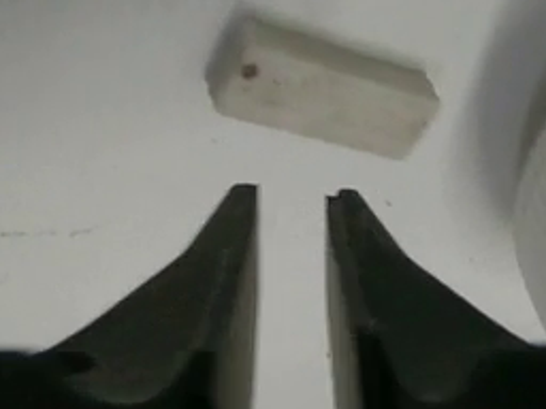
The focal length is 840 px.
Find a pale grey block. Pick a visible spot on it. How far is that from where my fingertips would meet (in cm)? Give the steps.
Where the fingertips would meet: at (289, 211), depth ≈ 14.9 cm
Pale grey block: at (278, 77), depth ≈ 18.9 cm
Forward = object depth − fingertip depth = 18.9 − 14.9 = 4.0 cm
Right of the fingertips ≈ -0.3 cm
Down from the fingertips ≈ -2.4 cm
Distance = √(forward² + right² + down²) = √(4.0² + (-0.3)² + (-2.4)²) = 4.7 cm
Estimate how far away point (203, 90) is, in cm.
19.9
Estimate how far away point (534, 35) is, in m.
0.212
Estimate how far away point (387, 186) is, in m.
0.235
